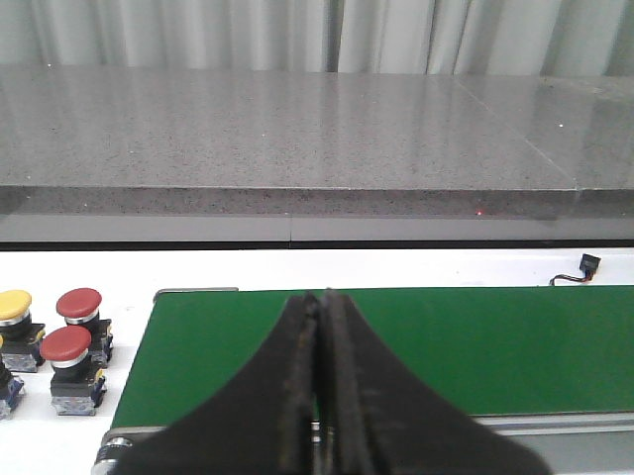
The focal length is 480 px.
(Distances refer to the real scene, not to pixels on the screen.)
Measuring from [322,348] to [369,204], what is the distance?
0.535m

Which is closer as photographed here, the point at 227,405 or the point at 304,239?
the point at 227,405

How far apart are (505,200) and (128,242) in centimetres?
50.1

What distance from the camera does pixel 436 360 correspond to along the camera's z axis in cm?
40.0

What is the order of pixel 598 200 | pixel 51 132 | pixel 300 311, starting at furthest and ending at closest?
pixel 51 132 → pixel 598 200 → pixel 300 311

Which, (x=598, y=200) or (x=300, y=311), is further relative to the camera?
(x=598, y=200)

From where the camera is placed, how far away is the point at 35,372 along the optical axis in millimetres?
465

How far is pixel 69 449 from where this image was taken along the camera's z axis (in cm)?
39.7

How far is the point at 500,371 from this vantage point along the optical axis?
39.1cm

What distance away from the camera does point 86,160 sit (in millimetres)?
661

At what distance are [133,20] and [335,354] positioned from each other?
46.26 inches

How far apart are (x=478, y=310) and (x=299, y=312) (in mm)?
392

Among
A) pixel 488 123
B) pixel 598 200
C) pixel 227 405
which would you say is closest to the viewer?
pixel 227 405

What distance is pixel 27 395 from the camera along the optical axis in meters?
0.442

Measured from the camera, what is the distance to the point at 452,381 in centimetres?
38.1

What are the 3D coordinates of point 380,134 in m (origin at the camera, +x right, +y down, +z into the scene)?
(0.103, -0.134, 0.797)

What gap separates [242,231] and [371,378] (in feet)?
1.932

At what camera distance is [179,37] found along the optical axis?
1122 mm

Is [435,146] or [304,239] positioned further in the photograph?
[435,146]

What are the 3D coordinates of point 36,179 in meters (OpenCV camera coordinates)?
(-0.348, -0.044, 0.605)

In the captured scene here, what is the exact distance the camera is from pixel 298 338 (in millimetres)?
90

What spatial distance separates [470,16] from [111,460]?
1.130 meters

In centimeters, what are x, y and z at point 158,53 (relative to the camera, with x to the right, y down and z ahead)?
(-37.2, -37.8, 114.4)
